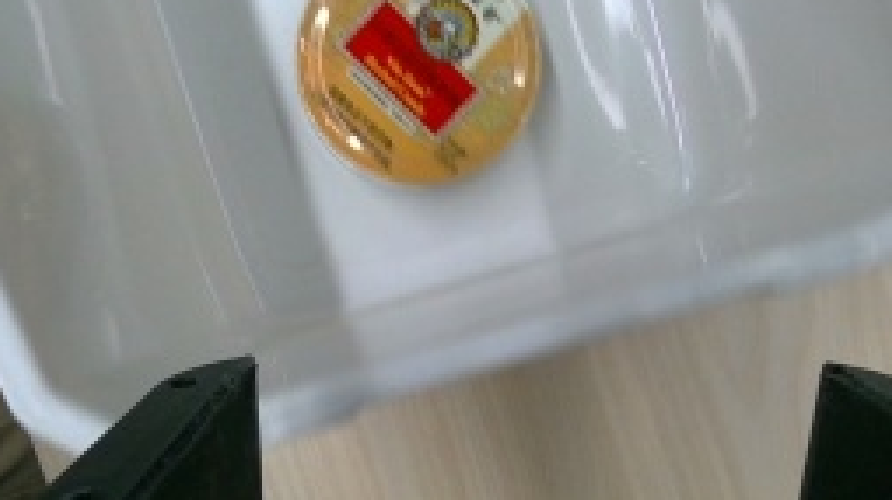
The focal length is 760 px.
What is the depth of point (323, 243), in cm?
24.8
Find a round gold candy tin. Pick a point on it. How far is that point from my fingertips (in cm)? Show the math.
Where the fingertips would meet: at (517, 389), depth ≈ 11.2 cm
Round gold candy tin: at (418, 40), depth ≈ 21.4 cm
Ahead = object depth - fingertip depth = 21.4 - 11.2 = 10.2 cm
Right of the fingertips ≈ -2.0 cm
Down from the fingertips ≈ -9.2 cm
Straight-line distance = √(ahead² + right² + down²) = √(10.2² + (-2.0)² + (-9.2)²) = 13.9 cm
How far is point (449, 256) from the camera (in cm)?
24.9
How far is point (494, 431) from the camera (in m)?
0.26
